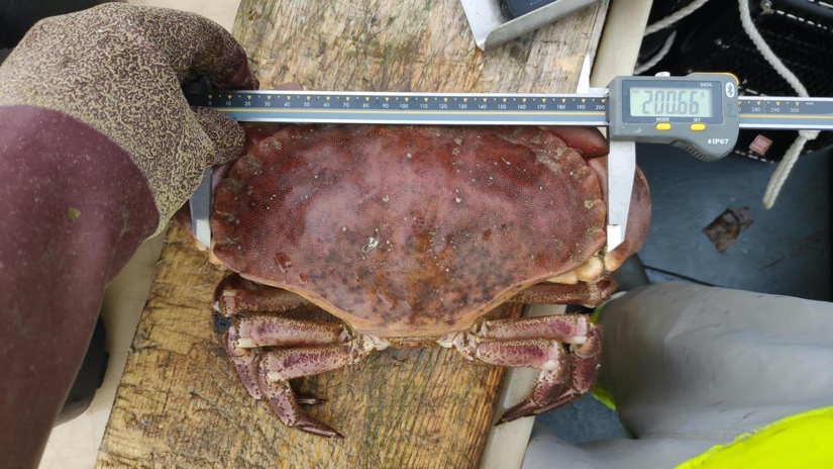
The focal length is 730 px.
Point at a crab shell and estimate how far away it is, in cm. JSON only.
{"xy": [417, 219], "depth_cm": 36.2}
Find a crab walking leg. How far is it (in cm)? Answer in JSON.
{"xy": [538, 355], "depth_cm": 40.2}
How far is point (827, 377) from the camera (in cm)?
31.1
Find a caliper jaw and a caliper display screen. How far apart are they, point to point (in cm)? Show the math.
Caliper jaw: at (614, 171), depth ≈ 36.9 cm
Caliper display screen: at (670, 102), depth ≈ 35.6 cm
Offset in the image plane ≈ 4.1 cm
Depth offset = 36.9 − 35.6 = 1.3 cm
Total distance = √(offset in the image plane² + depth offset²) = √(4.1² + 1.3²) = 4.3 cm
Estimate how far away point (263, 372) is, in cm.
40.5
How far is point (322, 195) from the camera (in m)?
0.37
